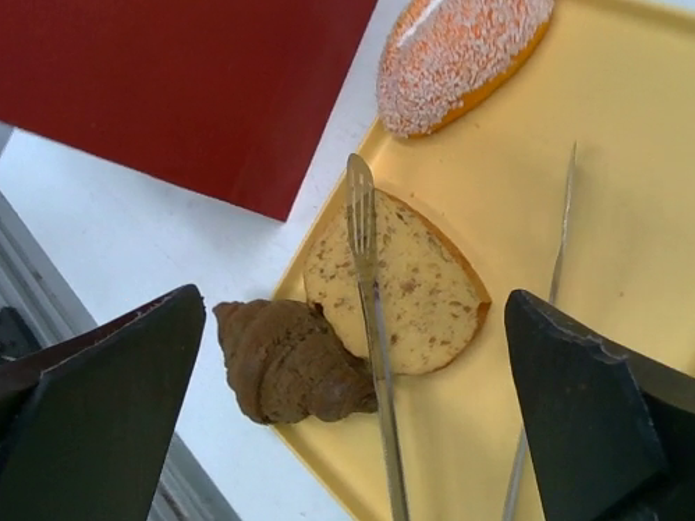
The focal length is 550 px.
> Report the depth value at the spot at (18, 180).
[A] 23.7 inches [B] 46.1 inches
A
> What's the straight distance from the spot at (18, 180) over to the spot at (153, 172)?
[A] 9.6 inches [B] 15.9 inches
B
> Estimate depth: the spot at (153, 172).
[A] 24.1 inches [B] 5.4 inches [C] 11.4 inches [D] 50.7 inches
C
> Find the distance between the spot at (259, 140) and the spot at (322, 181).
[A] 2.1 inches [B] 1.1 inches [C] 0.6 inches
A
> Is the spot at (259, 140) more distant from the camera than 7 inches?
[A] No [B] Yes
B
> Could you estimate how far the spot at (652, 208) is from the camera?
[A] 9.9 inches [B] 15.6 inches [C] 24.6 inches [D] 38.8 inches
A
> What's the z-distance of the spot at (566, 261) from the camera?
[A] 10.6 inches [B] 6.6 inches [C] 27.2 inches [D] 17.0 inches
A
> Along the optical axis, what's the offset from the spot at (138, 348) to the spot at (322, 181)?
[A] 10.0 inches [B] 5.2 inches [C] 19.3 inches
A
